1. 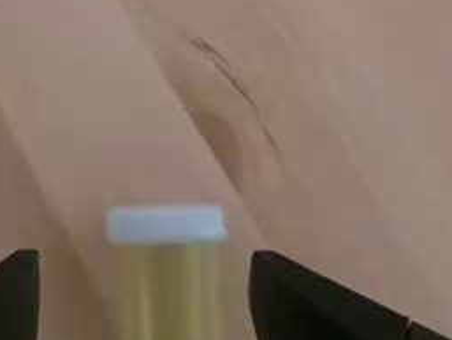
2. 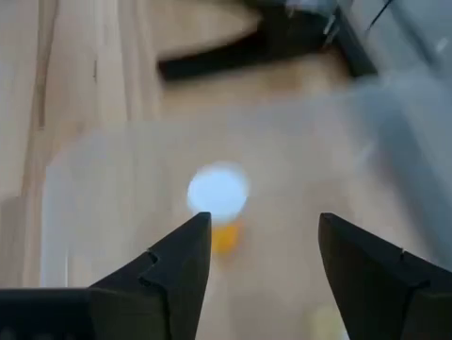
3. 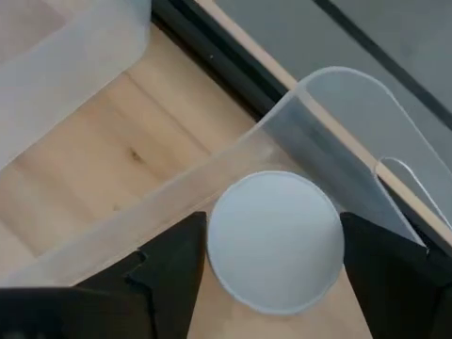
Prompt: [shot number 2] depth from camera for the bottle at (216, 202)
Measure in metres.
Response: Roughly 0.129m

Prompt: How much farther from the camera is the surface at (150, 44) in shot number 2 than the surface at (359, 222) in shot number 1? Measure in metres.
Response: 0.113m

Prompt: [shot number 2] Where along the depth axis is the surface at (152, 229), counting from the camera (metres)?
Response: Roughly 0.192m

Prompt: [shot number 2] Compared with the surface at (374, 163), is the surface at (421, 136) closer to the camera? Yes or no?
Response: Yes

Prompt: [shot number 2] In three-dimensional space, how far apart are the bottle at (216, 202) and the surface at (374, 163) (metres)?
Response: Roughly 0.138m

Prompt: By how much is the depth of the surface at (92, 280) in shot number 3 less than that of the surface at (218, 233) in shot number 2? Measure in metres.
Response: 0.110m

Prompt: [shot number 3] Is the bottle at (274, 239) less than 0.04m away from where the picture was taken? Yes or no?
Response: No

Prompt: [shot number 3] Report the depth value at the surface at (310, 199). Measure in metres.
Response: Roughly 0.101m

